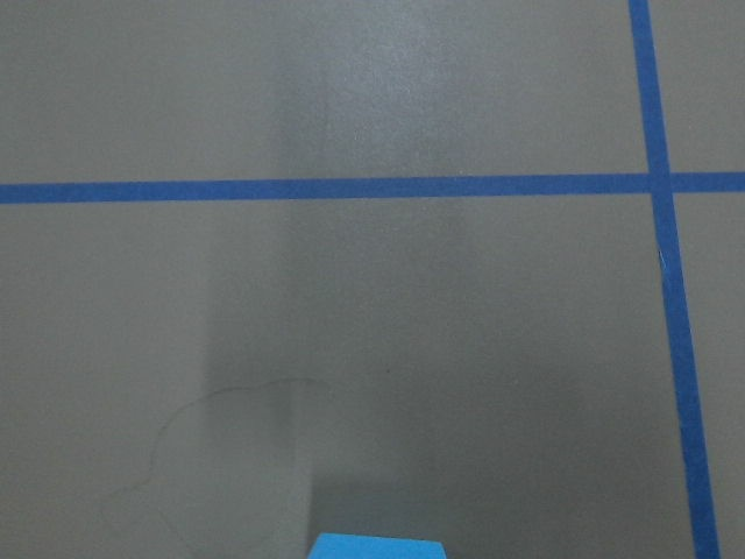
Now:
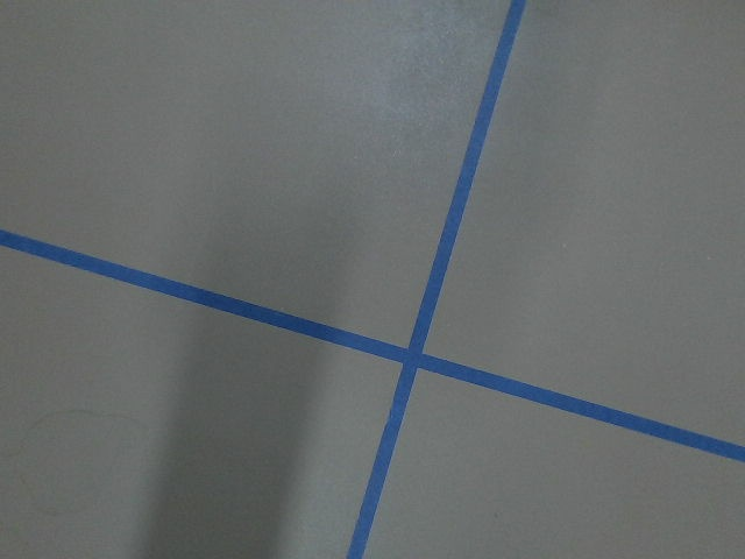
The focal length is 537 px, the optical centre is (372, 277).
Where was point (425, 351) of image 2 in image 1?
[673, 168]
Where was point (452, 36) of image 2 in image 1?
out of view
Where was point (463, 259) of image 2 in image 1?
[671, 44]
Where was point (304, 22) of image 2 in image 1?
out of view
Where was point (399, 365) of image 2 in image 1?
[648, 196]
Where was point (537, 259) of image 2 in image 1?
out of view
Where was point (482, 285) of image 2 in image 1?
[710, 69]
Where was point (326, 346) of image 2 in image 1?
[540, 201]
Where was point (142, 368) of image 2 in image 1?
[298, 305]
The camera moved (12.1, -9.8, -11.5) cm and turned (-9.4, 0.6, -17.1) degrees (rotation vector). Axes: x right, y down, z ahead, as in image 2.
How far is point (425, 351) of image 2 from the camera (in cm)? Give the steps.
In image 1: (673, 168)
Lens distortion: small
With the camera's turn undone = (673, 168) rotated by (9.4, -0.6, 17.1) degrees = (708, 172)
Parallax in x = 708 - 425 = 283 px
Pixels from centre = 708 - 372 = 336 px
Depth = (focal length * move right - pixels from centre * move ahead) / parallax = (537 * 12.1 - 336 * (-11.5)) / 283 = (6497.7 - (-3864)) / 283 = 10361.7 / 283 = 36.6 cm
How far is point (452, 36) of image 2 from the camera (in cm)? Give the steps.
In image 1: out of view, so can't triangulate
Depth ~ 37.8 cm
